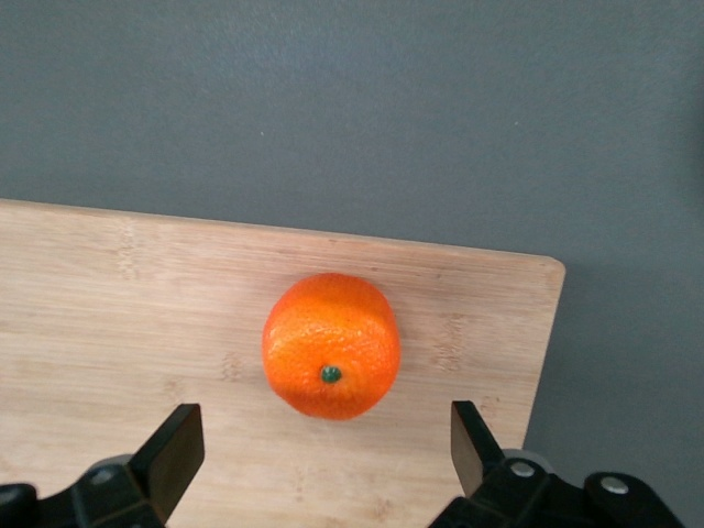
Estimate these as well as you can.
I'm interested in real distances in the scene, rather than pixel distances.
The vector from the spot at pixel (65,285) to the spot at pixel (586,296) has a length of 0.299 metres.
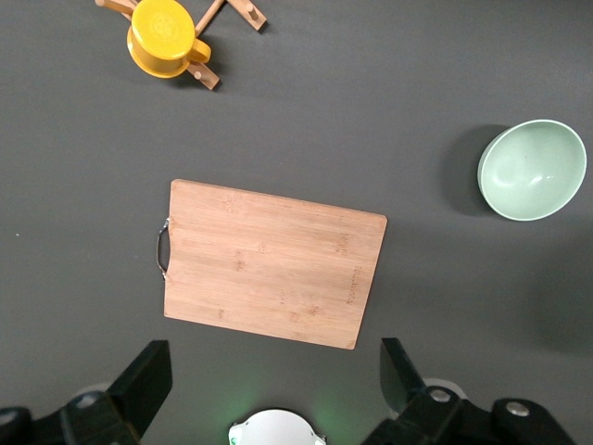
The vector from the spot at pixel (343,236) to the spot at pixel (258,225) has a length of 0.130 metres.
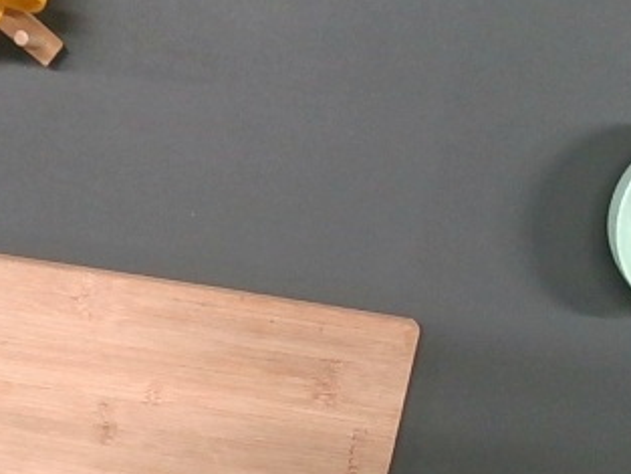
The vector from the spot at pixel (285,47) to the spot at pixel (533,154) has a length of 0.186 metres.
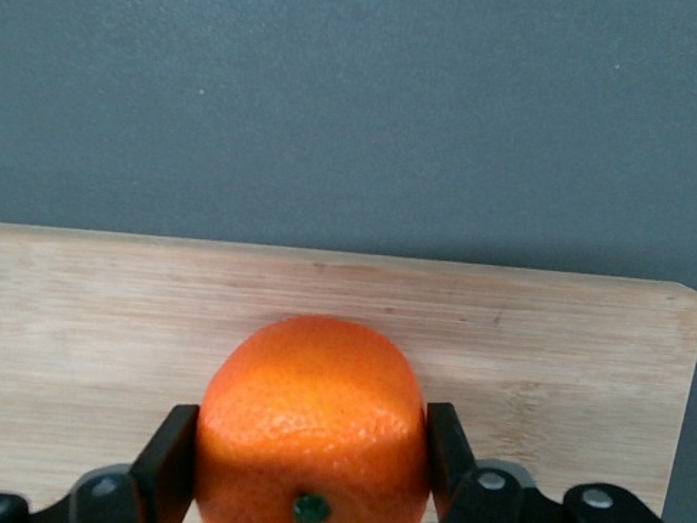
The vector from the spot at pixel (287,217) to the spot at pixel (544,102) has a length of 0.093 metres.
